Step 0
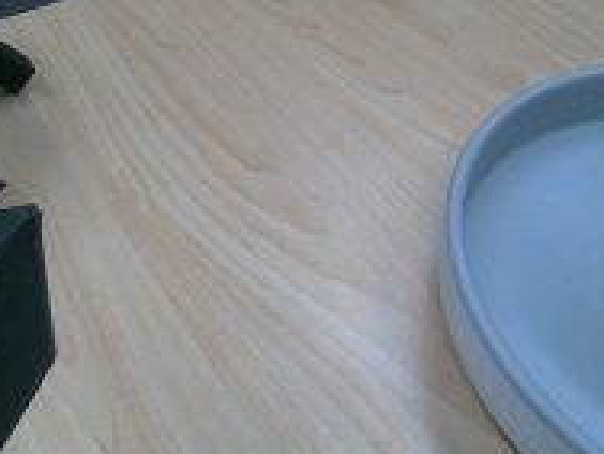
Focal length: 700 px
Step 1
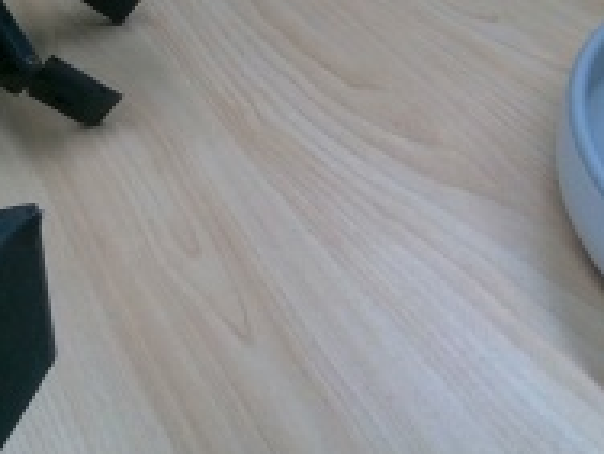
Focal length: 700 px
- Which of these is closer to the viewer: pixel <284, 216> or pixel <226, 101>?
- The closer one is pixel <284, 216>.
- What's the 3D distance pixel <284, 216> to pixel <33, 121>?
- roughly 15.0 cm
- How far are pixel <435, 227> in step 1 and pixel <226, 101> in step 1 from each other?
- approx 13.2 cm
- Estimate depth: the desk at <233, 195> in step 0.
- Its depth is about 35.5 cm.
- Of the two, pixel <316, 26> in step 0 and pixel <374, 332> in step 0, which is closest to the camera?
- Pixel <374, 332> in step 0 is the nearer one.
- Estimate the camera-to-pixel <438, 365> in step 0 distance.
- Approximately 29.3 cm.
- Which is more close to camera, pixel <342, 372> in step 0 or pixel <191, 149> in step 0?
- Pixel <342, 372> in step 0 is in front.
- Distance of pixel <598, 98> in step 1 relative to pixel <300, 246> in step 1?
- Close to 16.1 cm.
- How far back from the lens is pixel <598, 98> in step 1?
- 32.9 cm, roughly.
